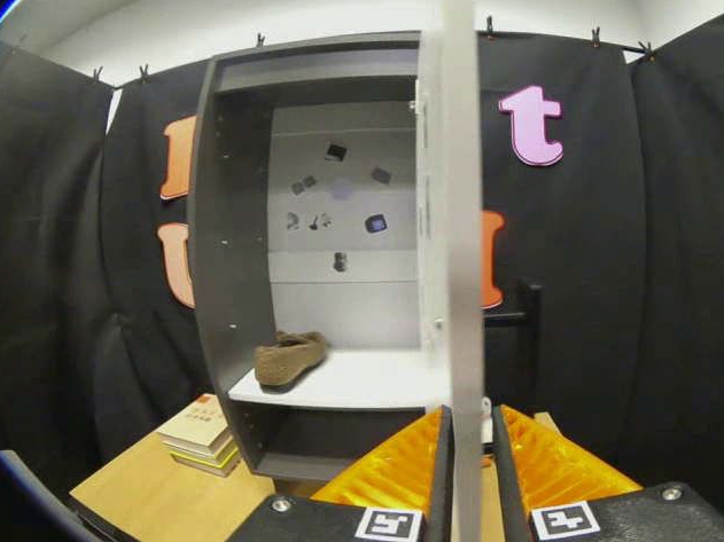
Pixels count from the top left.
Find the distance between the spot at (528, 513) and the camera.
=> 0.064 meters.
How far off is the spot at (586, 367) from the brown shoe at pixel (289, 358)?
=> 0.606 meters.
Between the spot at (687, 72) and the spot at (528, 513), how far is it?
=> 0.862 meters.
What's the z-distance of the spot at (597, 303) from the camera?
=> 0.655 meters.
The spot at (692, 339) from the spot at (297, 458), distance?
=> 0.807 meters.
Is the spot at (332, 209) in front of the brown shoe at pixel (289, 358), as seen from the camera?
=> No.
Pick the nearer of the spot at (586, 367) and the spot at (297, 458).
=> The spot at (297, 458).
